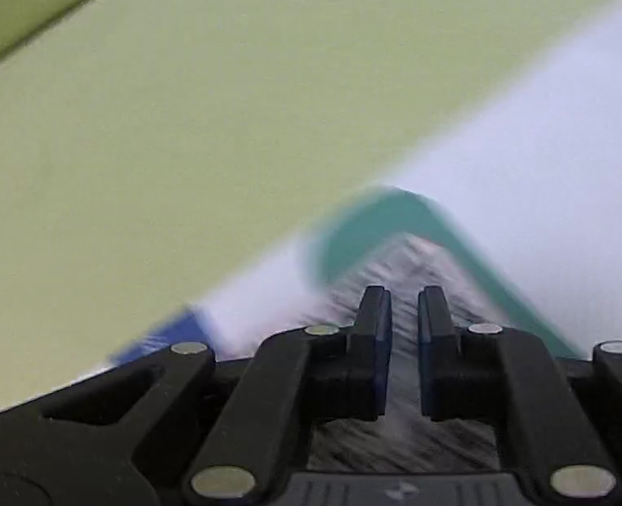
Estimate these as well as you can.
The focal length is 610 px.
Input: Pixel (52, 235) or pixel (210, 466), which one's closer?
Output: pixel (210, 466)
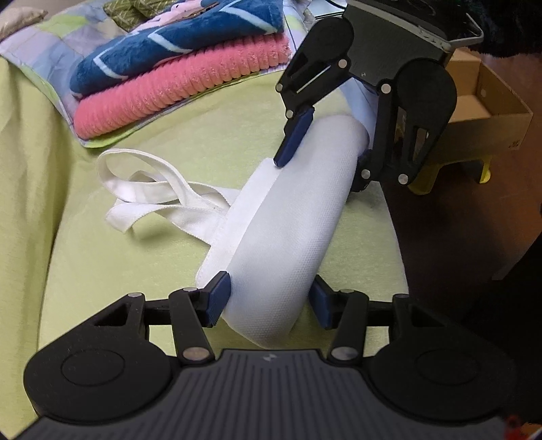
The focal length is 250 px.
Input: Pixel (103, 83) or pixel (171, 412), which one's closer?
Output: pixel (171, 412)
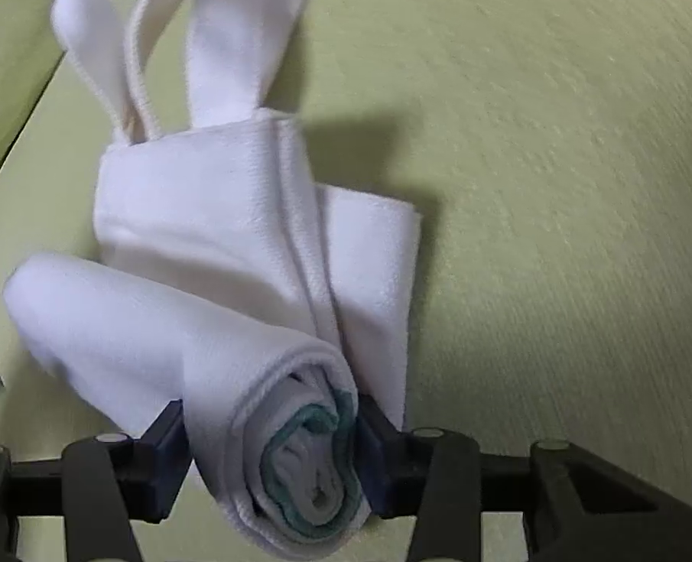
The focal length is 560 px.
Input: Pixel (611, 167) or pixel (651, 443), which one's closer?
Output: pixel (651, 443)
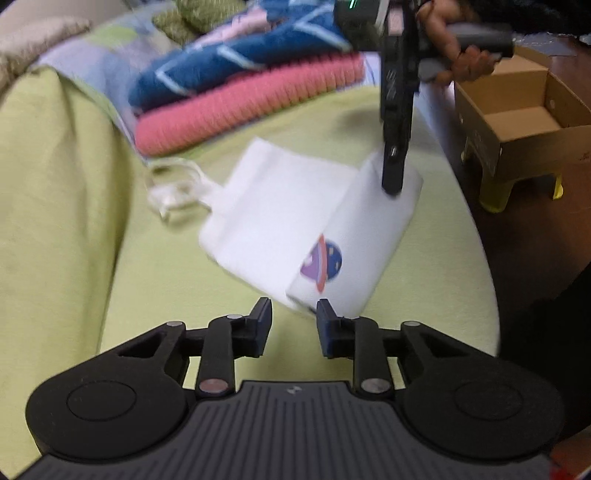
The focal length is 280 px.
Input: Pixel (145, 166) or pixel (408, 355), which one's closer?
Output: pixel (408, 355)
